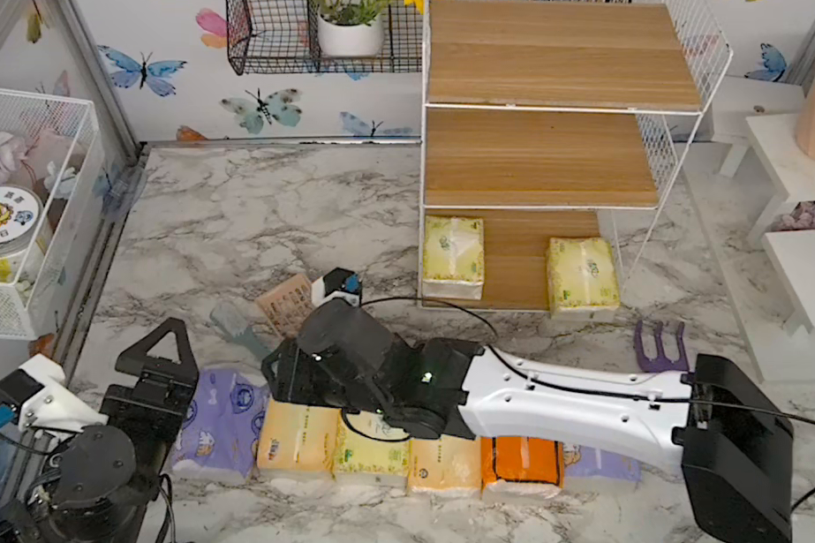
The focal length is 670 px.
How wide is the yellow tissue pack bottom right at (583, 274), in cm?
10.6
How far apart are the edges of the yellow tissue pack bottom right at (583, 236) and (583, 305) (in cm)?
11.0
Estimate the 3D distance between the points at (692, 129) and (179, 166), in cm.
87.3
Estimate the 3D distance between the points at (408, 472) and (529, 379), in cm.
34.8
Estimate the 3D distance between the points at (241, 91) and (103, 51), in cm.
22.9
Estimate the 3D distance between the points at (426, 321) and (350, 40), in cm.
42.7
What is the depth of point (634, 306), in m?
1.02
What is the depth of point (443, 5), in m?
0.82
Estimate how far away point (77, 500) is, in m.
0.42
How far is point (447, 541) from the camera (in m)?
0.81
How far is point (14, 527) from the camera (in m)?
0.48
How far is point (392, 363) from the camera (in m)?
0.60
